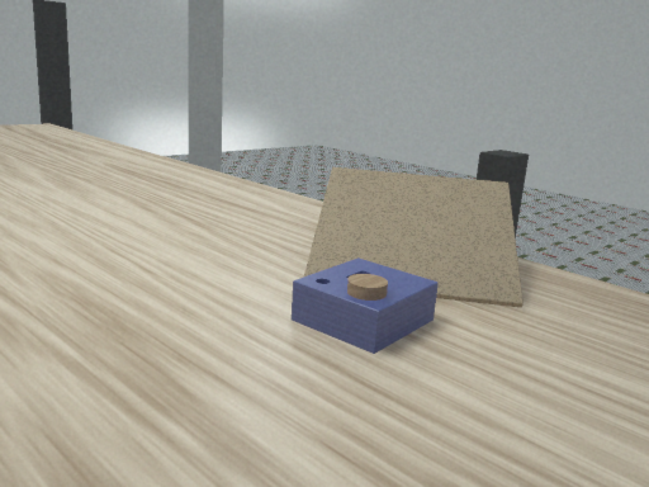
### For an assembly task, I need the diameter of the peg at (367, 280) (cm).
Roughly 2 cm.

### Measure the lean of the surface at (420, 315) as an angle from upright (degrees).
Roughly 0 deg.

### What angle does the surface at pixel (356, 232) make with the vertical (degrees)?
Roughly 65 deg.

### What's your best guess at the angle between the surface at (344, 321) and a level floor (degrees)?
Roughly 90 deg.

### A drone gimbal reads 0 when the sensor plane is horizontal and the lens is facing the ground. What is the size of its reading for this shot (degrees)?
Roughly 73 deg.

